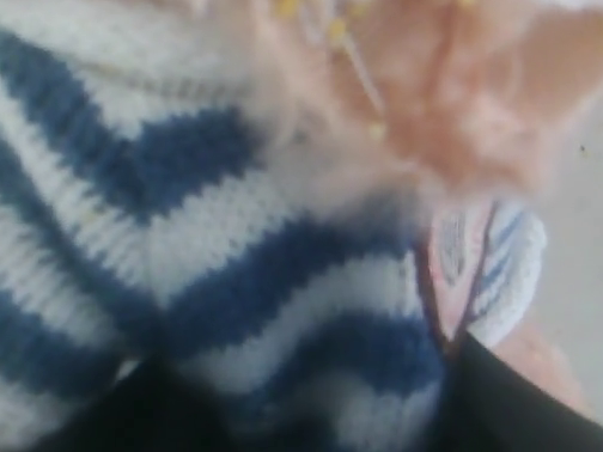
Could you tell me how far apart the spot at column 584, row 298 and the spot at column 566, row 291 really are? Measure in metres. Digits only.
0.009
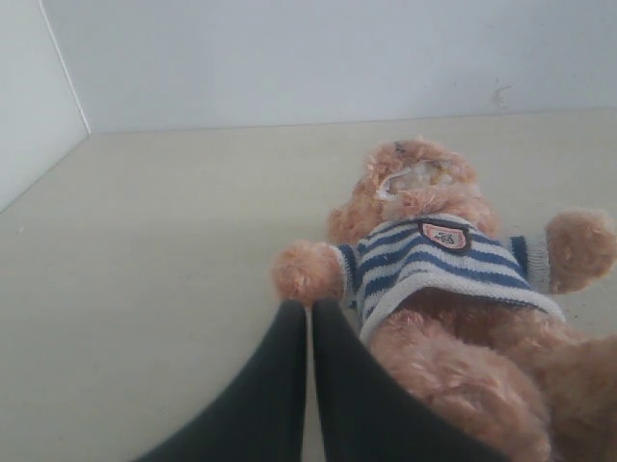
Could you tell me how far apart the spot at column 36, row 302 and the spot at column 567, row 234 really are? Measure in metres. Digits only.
0.430
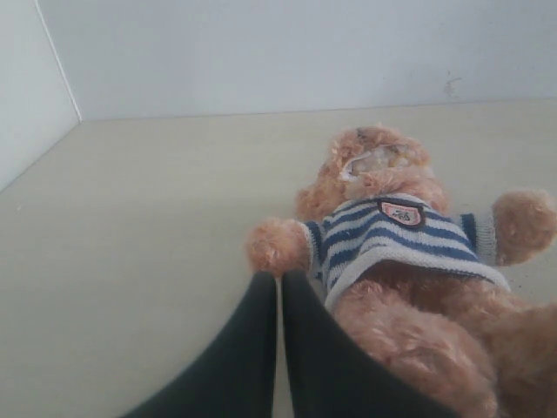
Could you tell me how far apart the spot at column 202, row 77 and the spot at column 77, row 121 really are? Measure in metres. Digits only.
0.240
